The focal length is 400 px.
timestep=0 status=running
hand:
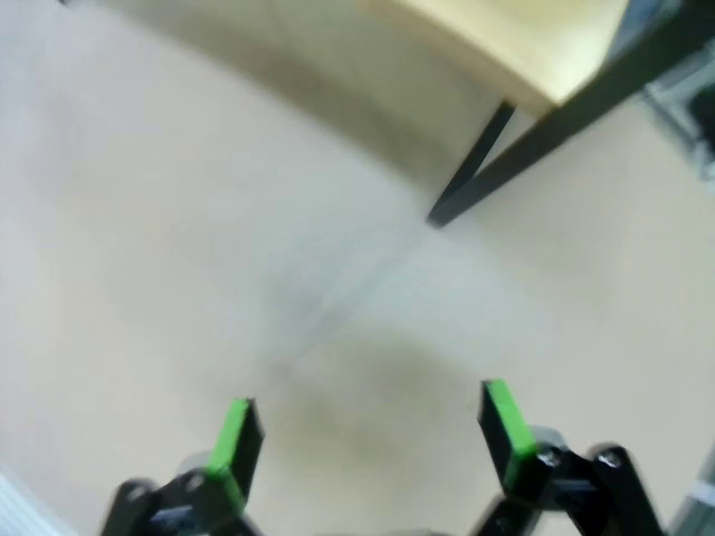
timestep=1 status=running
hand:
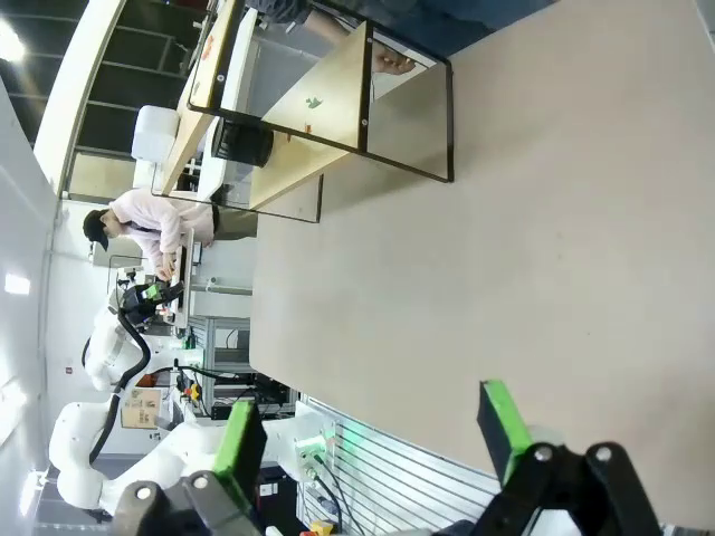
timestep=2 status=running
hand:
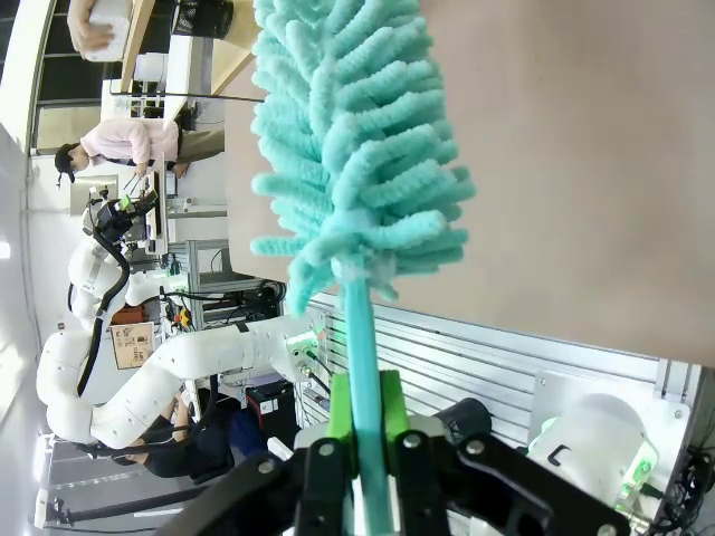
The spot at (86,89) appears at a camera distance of 466.2 cm.
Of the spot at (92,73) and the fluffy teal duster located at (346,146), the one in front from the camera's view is the fluffy teal duster located at (346,146).
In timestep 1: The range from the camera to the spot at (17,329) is 328.4 cm.
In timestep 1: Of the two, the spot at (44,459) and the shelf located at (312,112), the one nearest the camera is the shelf located at (312,112).
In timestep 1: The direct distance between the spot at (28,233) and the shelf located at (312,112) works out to 476.4 cm.
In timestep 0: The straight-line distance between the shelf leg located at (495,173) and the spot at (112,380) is 27.6 cm.
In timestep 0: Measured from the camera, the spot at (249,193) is 25.8 cm away.
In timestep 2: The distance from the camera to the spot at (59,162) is 207.3 cm.
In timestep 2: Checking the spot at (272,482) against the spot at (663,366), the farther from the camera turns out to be the spot at (663,366).
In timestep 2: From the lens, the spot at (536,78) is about 35.0 cm away.
